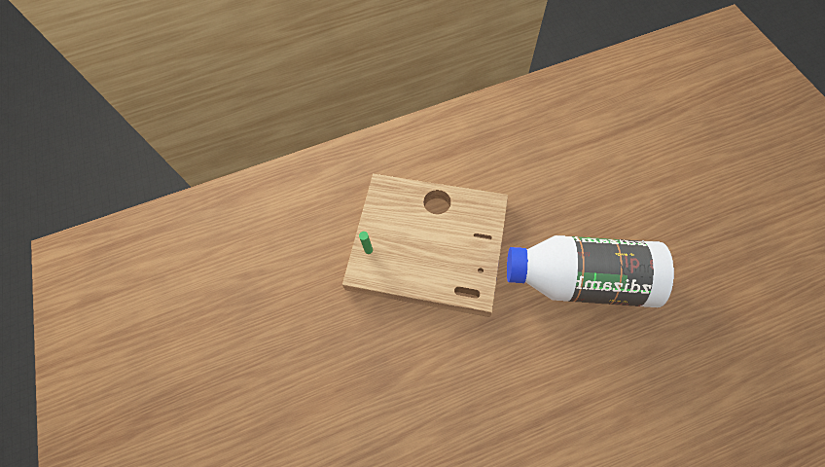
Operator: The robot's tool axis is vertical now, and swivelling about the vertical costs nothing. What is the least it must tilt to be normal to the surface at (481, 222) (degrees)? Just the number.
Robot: 0
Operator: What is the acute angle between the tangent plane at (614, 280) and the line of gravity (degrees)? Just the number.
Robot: 55
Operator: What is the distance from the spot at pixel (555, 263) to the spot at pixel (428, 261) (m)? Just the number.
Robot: 0.11
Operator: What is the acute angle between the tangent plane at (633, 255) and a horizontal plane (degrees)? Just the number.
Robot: 11
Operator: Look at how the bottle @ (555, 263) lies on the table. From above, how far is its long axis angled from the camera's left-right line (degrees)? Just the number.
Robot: 5
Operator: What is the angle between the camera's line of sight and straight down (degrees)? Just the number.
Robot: 24
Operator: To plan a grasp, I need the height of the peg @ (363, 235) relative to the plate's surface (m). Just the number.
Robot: 0.03
